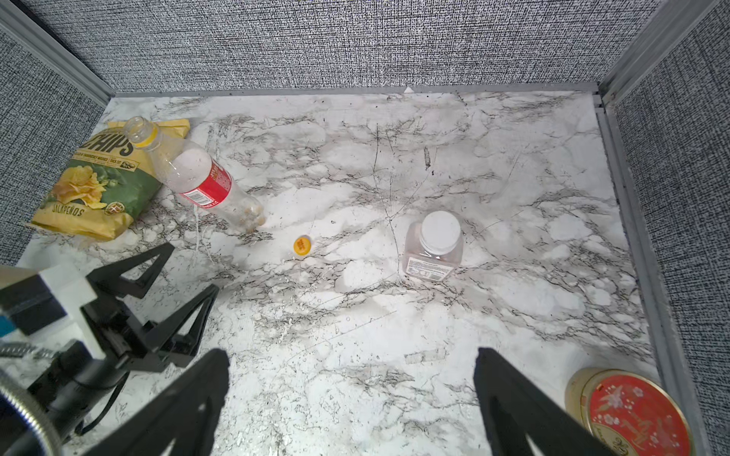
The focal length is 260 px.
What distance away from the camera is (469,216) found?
422mm

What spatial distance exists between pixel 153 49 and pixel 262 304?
61.3 centimetres

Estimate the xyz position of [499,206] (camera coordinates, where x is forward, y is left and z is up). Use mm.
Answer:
(422, -239, 24)

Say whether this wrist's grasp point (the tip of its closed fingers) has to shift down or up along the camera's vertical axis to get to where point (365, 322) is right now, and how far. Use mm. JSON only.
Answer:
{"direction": "down", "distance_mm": 93}

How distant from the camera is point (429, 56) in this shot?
19.74 inches

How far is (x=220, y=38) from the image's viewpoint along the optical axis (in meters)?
0.543

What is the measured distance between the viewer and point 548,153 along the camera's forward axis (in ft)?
1.448

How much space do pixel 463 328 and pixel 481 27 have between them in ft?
1.548

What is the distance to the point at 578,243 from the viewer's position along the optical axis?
384 mm

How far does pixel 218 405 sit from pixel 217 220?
0.459 m

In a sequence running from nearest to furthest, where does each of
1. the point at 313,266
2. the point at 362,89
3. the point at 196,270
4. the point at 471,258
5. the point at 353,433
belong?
the point at 353,433
the point at 471,258
the point at 313,266
the point at 196,270
the point at 362,89

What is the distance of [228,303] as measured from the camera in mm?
430

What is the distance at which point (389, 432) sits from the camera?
1.106 ft

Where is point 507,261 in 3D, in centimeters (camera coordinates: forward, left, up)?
(39.0, -23.3, -5.7)

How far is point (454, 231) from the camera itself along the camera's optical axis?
0.258 metres

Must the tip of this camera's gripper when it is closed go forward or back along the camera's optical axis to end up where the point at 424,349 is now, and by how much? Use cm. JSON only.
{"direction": "forward", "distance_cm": 27.0}

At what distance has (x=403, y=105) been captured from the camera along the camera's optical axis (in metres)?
0.523

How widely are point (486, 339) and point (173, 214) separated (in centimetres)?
59.0

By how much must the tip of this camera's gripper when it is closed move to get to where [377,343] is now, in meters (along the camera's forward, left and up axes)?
(0.281, -0.032, -0.117)

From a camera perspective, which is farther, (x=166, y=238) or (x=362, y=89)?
(x=362, y=89)

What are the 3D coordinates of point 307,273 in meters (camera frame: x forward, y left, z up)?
(0.429, 0.081, -0.081)

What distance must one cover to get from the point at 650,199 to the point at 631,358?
24.1 centimetres

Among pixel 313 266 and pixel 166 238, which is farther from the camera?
pixel 166 238

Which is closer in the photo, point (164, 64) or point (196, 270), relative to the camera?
point (196, 270)

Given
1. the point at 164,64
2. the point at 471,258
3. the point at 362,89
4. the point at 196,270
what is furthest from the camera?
the point at 164,64

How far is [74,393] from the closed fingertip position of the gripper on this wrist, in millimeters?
317

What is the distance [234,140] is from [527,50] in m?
0.597
